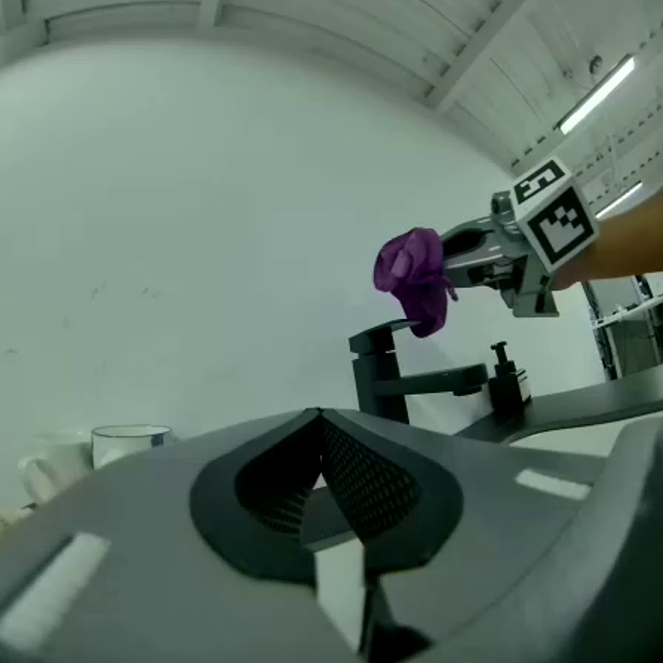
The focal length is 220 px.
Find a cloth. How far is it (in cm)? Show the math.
Position in the image: (413, 278)
Endpoints: (385, 291), (445, 276)
Apparent size = √((445 - 385)² + (291 - 276)²) = 62 px
Real size ≈ 6.7 cm
Depth = focal length · real size / apparent size = 220 · 6.7 / 62 = 23.8 cm
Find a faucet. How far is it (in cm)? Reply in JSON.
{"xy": [398, 380], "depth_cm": 20.9}
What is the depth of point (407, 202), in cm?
55.1
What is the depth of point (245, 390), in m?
0.25
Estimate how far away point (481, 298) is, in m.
0.51
